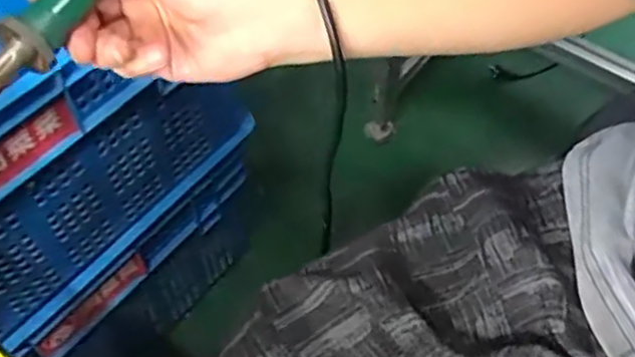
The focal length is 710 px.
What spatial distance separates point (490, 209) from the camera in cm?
43.3

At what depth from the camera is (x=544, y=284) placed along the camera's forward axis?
1.261ft

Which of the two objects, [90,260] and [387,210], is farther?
[387,210]

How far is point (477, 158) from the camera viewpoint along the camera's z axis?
125.0 cm

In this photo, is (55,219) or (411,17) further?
(55,219)

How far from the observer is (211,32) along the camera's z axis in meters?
0.390

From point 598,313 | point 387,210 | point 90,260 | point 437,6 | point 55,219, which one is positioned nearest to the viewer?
point 598,313

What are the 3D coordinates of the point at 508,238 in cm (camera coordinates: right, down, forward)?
(10.8, 3.4, 40.3)

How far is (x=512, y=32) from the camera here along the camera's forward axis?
0.433 metres

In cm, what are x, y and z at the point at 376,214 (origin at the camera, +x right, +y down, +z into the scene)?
(10.4, 6.2, 124.0)

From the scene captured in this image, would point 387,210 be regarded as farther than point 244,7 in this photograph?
Yes

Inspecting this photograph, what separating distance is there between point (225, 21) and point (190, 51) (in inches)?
1.16

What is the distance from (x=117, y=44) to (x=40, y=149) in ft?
0.969

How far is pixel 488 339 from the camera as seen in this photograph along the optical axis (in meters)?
0.388

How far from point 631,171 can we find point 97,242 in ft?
1.896

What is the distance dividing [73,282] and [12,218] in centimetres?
15.8

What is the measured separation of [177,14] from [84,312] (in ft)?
1.801

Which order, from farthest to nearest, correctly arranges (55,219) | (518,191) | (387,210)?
(387,210) > (55,219) > (518,191)

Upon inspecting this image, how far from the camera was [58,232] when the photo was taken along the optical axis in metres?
0.733

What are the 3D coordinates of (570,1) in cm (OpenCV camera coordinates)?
(15.3, -10.7, 42.4)

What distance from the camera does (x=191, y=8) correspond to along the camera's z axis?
1.262 ft

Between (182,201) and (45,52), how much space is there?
53.4 centimetres

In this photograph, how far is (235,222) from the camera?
110.6 cm
